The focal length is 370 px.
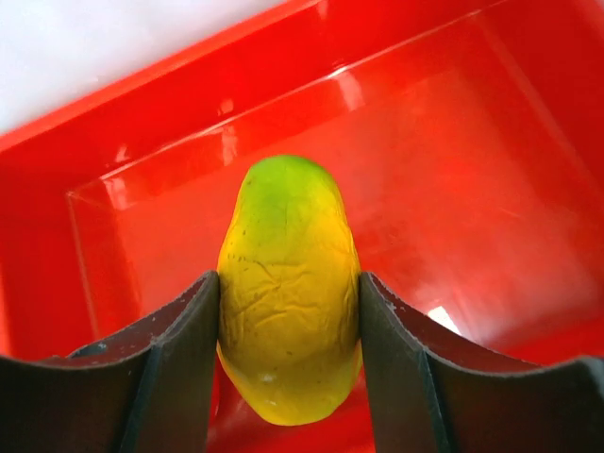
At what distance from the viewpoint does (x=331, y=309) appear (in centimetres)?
12.2

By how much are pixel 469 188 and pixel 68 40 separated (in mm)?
308

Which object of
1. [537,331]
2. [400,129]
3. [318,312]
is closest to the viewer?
[318,312]

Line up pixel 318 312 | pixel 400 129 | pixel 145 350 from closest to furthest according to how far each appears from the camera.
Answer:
pixel 145 350 < pixel 318 312 < pixel 400 129

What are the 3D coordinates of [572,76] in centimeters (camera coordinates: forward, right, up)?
(25.1, 18.5, 10.5)

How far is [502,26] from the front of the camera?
0.291 meters

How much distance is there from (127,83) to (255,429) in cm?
26.4

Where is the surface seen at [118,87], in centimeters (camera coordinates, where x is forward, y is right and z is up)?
(26.3, -13.2, 10.2)

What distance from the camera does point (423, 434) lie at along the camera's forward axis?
0.233 ft

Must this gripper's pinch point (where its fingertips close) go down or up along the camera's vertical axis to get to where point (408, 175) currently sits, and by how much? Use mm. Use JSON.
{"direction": "up", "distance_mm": 63}

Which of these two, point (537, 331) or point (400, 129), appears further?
point (400, 129)

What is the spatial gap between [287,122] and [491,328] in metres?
0.224

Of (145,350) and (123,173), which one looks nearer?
(145,350)

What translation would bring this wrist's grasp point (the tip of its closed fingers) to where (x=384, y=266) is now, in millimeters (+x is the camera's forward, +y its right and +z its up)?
(127, 65, -7)

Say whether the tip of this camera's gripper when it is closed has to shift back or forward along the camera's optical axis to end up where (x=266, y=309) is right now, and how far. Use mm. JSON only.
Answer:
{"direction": "back", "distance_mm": 30}

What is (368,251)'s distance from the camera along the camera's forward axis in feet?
0.920

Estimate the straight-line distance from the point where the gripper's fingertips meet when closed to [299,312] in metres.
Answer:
0.031

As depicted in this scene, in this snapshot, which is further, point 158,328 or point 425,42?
point 425,42

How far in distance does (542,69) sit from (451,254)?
153 millimetres

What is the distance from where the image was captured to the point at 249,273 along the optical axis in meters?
0.123

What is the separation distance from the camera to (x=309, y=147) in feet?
1.008

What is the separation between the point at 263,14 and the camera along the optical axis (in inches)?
10.22

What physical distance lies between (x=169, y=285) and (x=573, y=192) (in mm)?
315

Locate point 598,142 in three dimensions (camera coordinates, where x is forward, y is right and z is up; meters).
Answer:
(0.248, 0.202, 0.060)

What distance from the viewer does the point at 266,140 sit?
31.6cm

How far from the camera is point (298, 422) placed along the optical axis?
0.135 metres

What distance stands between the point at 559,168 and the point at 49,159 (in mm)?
391
